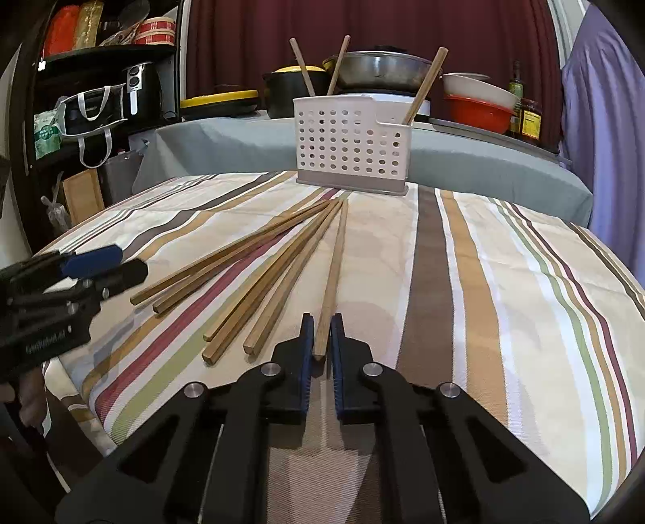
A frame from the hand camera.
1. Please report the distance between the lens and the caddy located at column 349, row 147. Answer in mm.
It's roughly 344 mm from the lens.
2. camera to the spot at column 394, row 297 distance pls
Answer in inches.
Its depth is about 6.2 in.
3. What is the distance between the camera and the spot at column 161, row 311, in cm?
The camera is 13.9 cm from the spot at column 161, row 311.
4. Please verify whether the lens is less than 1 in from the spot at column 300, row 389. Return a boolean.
false
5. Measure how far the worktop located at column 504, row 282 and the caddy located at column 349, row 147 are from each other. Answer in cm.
My estimate is 28.1 cm.
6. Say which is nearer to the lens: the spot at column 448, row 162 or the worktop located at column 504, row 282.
The worktop located at column 504, row 282 is the nearer one.
